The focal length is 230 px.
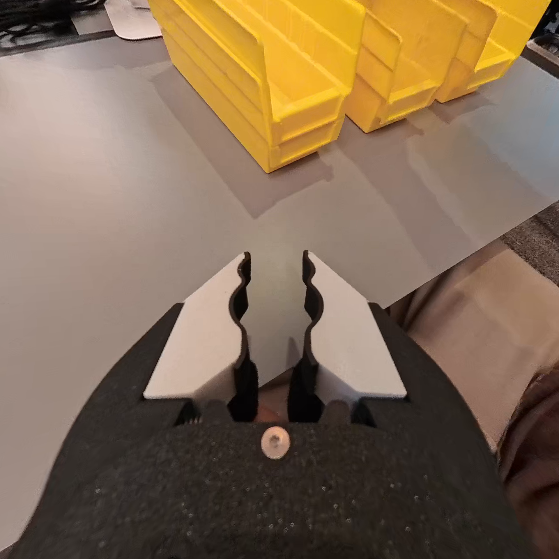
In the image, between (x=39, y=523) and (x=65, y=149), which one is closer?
(x=39, y=523)

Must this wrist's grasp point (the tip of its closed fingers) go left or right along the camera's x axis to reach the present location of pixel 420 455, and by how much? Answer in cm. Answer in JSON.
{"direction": "right", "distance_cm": 2.9}

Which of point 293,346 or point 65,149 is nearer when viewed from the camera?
point 293,346

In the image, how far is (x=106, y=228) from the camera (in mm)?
243

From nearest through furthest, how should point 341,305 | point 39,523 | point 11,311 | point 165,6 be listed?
1. point 39,523
2. point 341,305
3. point 11,311
4. point 165,6

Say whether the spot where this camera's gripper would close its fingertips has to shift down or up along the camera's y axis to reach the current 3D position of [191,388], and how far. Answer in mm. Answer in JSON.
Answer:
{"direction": "down", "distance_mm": 44}

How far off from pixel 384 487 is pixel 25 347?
0.903 ft

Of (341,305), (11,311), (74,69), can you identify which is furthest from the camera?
(74,69)

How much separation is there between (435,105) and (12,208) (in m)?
0.567

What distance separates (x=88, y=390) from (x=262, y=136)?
10.83 inches

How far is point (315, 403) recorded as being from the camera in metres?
0.194

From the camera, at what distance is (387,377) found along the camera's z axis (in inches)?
2.65

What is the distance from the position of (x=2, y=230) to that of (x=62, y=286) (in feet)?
0.314

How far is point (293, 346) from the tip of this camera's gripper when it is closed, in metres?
0.094

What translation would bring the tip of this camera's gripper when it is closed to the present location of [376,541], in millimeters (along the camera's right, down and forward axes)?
(16, 57, -115)

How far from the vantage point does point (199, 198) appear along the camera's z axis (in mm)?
265

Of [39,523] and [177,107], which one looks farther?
[177,107]

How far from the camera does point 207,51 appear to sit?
0.795 ft

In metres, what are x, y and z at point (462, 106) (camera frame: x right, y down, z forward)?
(0.284, -0.268, 0.364)

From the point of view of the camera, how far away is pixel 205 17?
0.213 metres

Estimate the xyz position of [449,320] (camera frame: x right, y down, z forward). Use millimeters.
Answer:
(198, 47, 273)

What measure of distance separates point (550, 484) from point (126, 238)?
1.451 ft

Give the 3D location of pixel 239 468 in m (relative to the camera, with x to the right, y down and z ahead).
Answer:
(-0.008, 0.037, 0.046)

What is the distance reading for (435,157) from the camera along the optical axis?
1.035 feet

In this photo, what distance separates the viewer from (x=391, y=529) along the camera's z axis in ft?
0.128

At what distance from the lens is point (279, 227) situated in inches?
10.13

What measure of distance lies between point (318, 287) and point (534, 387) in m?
0.312
